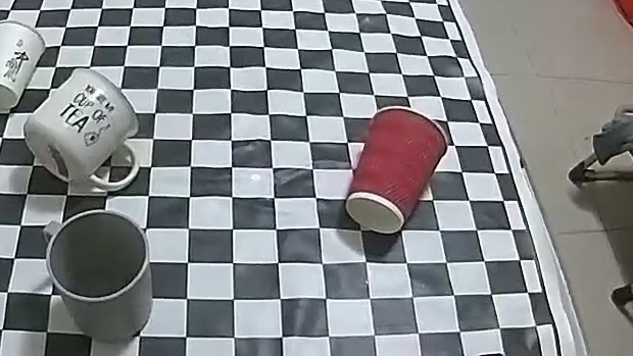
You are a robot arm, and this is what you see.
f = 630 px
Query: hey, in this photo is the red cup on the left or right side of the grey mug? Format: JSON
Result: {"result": "right"}
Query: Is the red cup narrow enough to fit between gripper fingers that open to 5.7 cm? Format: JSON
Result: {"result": false}
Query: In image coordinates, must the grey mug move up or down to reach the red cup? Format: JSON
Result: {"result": "up"}
